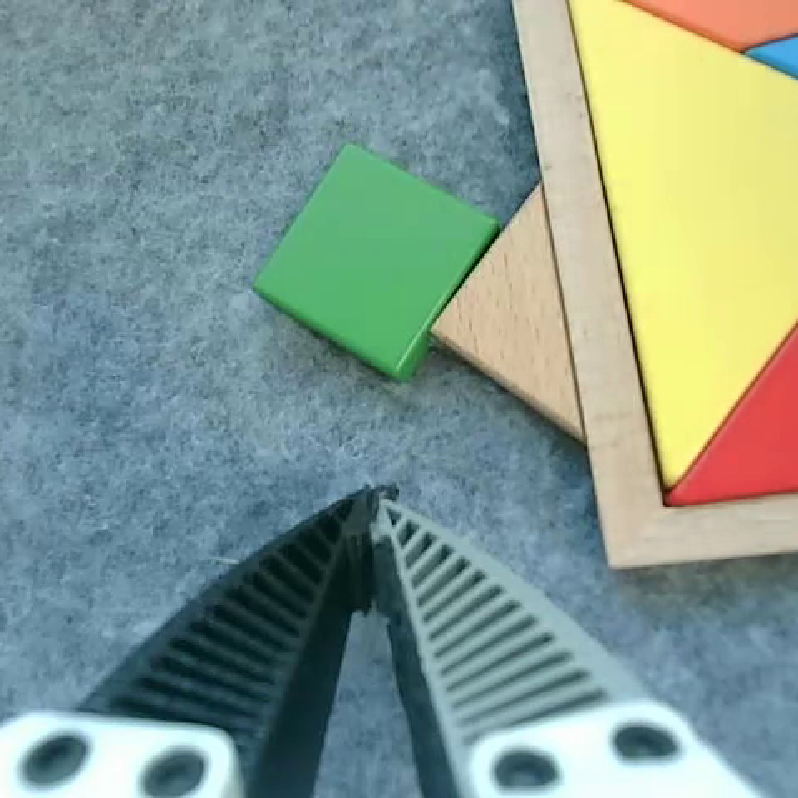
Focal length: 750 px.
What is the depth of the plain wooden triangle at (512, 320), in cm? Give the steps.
Physical size: about 2.3 cm
Endpoints: (433, 334), (562, 312)
Apparent size = sqrt((562 - 433)^2 + (334 - 312)^2) = 131 px
Depth = focal length * physical size / apparent size = 750 * 2.3 / 131 = 13.2 cm
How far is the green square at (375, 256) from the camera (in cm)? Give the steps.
Physical size: about 3.4 cm
Endpoints: (328, 337), (421, 180)
Apparent size = sqrt((421 - 328)^2 + (337 - 180)^2) = 182 px
Depth = focal length * physical size / apparent size = 750 * 3.4 / 182 = 14.0 cm
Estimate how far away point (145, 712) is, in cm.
8.1
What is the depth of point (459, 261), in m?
0.137
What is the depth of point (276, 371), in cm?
15.4
